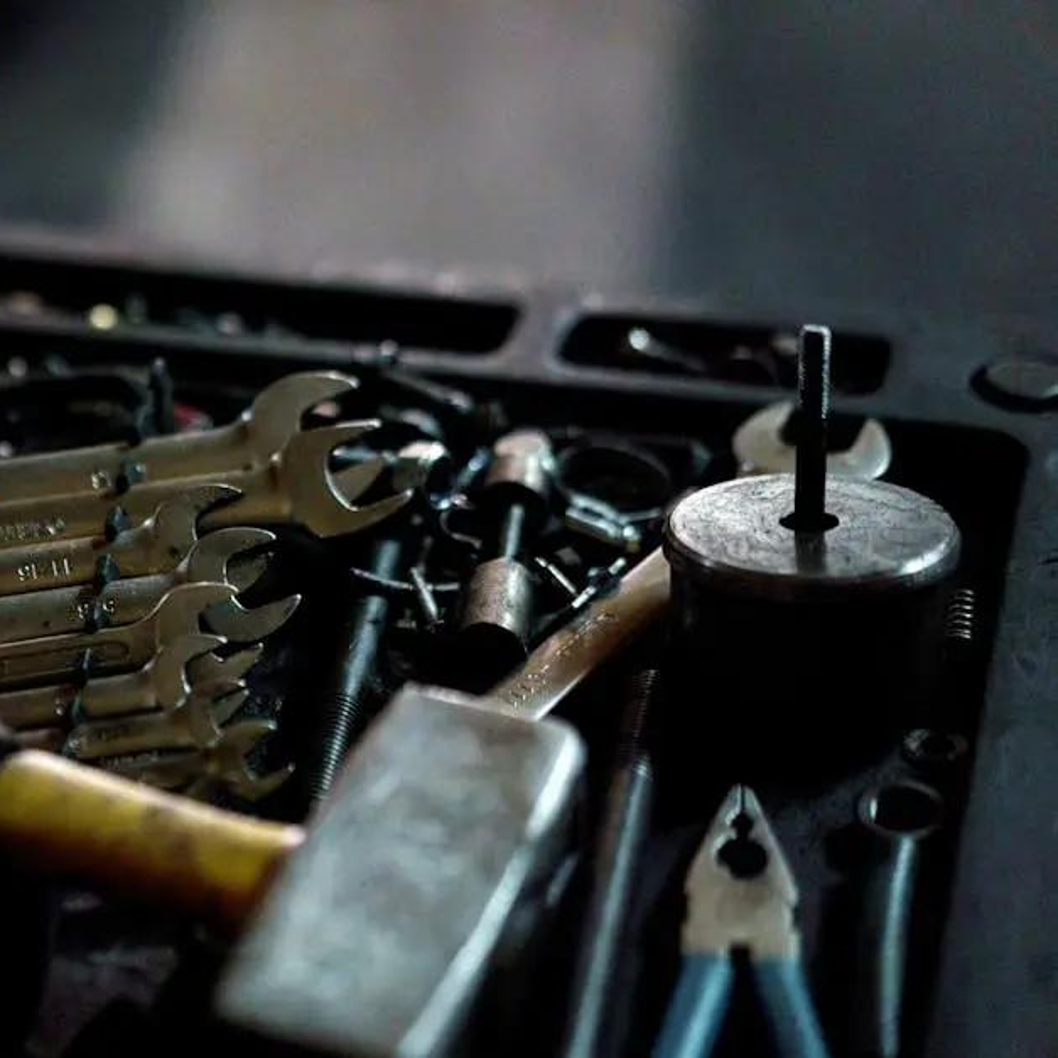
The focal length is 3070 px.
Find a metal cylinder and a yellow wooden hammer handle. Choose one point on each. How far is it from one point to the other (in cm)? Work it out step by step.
Metal cylinder: at (805, 623), depth ≈ 66.4 cm
Yellow wooden hammer handle: at (134, 837), depth ≈ 60.5 cm
Difference across the image ≈ 14.8 cm
Depth difference = 66.4 − 60.5 = 5.9 cm
Straight-line distance = √(difference across the image² + depth difference²) = √(14.8² + 5.9²) = 15.9 cm
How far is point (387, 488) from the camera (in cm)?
76.6
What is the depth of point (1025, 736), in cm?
68.7
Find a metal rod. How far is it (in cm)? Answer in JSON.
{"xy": [812, 431], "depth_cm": 67.3}
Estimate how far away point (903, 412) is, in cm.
79.3
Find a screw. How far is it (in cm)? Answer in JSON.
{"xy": [346, 677], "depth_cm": 71.0}
